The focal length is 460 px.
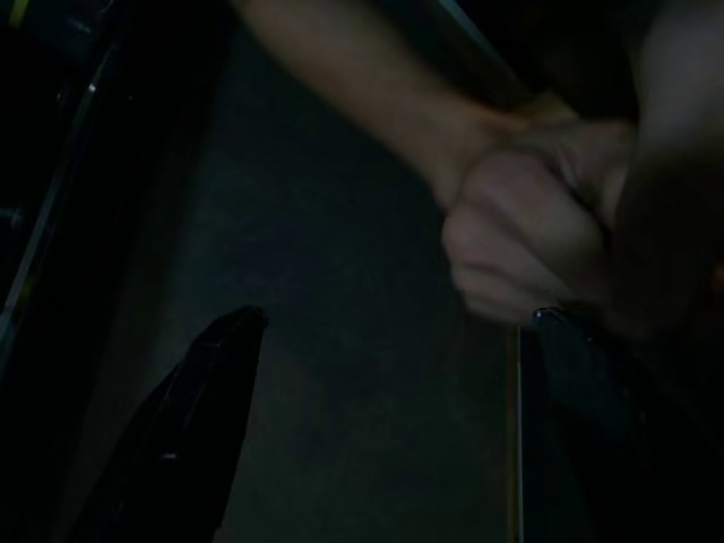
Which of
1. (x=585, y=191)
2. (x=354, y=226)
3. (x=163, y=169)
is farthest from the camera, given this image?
(x=354, y=226)

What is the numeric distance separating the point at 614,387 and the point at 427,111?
0.652 ft

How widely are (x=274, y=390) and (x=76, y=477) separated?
0.19 meters

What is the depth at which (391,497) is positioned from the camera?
583mm

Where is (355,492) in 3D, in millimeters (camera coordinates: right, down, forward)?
(-11, 269, 546)

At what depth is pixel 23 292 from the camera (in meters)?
0.33

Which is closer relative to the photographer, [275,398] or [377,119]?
[377,119]

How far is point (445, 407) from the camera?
2.245ft

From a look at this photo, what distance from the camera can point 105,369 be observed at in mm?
389

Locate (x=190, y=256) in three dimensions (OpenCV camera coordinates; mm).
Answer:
(-177, -12, 465)

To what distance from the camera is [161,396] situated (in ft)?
0.24

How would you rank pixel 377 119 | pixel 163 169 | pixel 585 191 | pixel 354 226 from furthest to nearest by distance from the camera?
pixel 354 226 > pixel 163 169 > pixel 377 119 > pixel 585 191

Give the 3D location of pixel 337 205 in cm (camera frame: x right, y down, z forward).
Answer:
(-3.7, -8.4, 61.5)

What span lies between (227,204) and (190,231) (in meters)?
0.06

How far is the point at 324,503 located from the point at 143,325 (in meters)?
0.28

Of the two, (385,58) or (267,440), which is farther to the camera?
(267,440)

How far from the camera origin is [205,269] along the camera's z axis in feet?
1.55

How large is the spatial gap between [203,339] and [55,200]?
0.35m

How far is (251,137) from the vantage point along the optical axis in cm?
54.6

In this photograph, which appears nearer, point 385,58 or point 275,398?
point 385,58

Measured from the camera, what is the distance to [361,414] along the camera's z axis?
0.58 meters

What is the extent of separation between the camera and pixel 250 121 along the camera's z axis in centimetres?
54.9

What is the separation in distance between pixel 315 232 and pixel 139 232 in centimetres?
21.3
